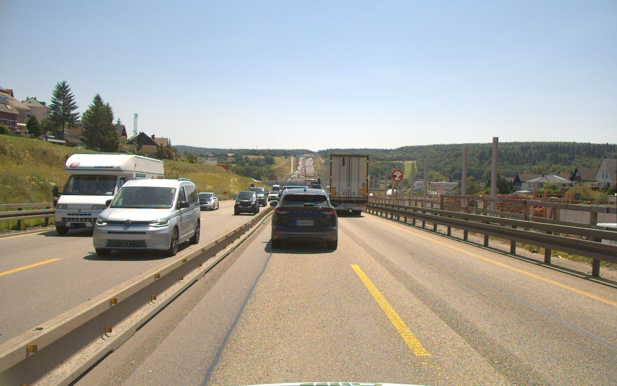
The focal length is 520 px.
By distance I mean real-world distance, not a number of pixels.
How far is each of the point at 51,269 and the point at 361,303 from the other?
627cm

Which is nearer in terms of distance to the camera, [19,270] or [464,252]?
[19,270]

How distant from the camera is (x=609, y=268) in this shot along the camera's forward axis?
11.1 metres

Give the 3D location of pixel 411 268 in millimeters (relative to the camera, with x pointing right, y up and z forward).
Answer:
(2037, -1552, 10780)

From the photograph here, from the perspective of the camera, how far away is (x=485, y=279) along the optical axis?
9.36 m

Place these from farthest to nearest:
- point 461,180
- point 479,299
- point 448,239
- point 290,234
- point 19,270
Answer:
point 461,180 → point 448,239 → point 290,234 → point 19,270 → point 479,299

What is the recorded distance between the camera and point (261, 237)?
17282 millimetres

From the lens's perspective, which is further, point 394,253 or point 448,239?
point 448,239

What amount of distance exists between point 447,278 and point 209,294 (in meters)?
4.30

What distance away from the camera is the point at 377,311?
663 centimetres

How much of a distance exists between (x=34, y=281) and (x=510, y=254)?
10920mm

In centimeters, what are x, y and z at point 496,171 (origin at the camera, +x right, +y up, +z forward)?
(975, 90, 2760)

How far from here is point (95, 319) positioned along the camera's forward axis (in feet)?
14.4

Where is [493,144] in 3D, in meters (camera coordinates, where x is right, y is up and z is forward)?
(9.50, 2.27, 27.48)

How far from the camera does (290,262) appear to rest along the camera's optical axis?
11.2m

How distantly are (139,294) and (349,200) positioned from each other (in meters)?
29.0

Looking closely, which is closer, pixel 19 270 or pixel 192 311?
pixel 192 311

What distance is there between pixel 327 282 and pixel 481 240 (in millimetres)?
10421

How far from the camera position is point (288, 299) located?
7.40 m

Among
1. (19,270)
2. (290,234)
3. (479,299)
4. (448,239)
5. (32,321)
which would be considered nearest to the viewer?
(32,321)

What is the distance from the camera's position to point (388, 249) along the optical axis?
1418 centimetres

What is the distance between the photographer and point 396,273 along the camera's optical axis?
10.0 m

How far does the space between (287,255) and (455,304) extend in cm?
612
